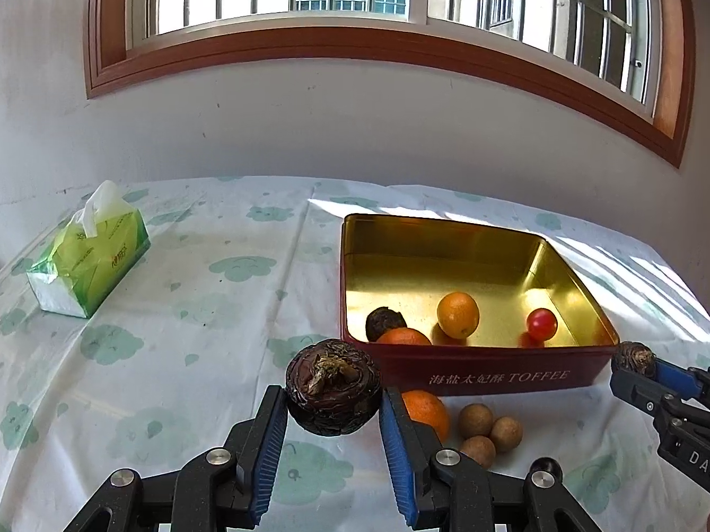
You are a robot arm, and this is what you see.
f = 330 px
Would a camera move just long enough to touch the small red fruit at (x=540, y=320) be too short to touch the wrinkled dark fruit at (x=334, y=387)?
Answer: no
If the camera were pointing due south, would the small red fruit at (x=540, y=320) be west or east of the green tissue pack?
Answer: west
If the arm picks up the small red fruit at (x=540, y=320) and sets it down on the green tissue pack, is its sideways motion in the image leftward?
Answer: yes
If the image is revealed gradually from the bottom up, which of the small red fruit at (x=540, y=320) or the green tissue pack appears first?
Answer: the small red fruit
